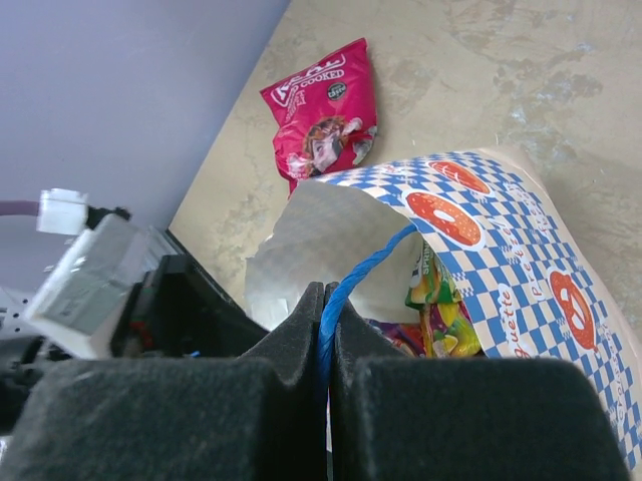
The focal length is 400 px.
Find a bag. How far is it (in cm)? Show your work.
Pixel: (324, 110)
Edges: (276, 134), (373, 96)
Size in pixels = sqrt((373 - 276)**2 + (134 - 96)**2) = 104 px
Real size ~ 15.8 cm
Distance from the camera = focal length * real size / size in pixels = 400 * 15.8 / 104 = 60.8 cm
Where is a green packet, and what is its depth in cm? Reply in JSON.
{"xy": [433, 286], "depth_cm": 42.9}
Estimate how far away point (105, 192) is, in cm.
75.5
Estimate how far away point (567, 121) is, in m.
0.459
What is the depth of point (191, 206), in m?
0.827
